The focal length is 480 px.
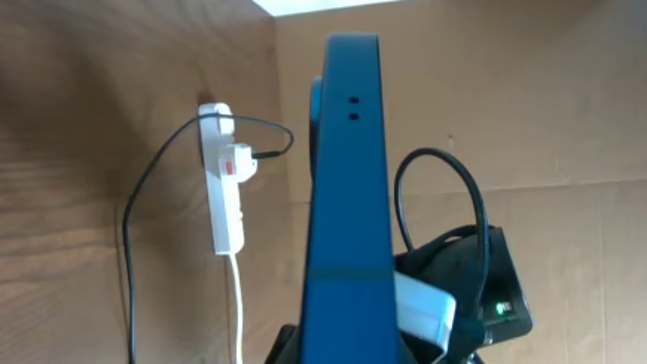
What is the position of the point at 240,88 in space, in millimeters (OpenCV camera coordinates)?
(-139, -158, 822)

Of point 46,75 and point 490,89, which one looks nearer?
point 46,75

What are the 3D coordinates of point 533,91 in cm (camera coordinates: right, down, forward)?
(42.2, -18.2, 94.4)

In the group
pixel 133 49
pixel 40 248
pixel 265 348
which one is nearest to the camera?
pixel 40 248

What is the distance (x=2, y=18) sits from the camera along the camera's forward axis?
343 millimetres

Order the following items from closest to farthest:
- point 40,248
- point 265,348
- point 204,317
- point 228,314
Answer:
1. point 40,248
2. point 204,317
3. point 228,314
4. point 265,348

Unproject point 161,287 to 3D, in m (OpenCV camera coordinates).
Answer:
(-0.171, 0.112, 0.523)

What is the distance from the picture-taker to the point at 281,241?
1.001 m

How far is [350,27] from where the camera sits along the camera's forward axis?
3.344 feet

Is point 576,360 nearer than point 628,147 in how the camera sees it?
No

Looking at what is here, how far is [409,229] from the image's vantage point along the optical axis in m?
1.037

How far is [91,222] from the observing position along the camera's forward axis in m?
0.420

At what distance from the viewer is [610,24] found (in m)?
0.902

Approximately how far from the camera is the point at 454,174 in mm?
1000

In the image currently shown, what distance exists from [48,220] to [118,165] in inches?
4.03

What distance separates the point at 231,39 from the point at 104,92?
37.5 centimetres

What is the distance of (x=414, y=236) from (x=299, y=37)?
0.497 meters

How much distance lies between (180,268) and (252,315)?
250 mm

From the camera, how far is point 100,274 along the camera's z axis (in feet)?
1.406

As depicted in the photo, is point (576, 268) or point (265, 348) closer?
point (265, 348)

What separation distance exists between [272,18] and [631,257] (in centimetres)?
89.9

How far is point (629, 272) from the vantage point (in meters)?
0.945

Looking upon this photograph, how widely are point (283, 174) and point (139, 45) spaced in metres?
0.566
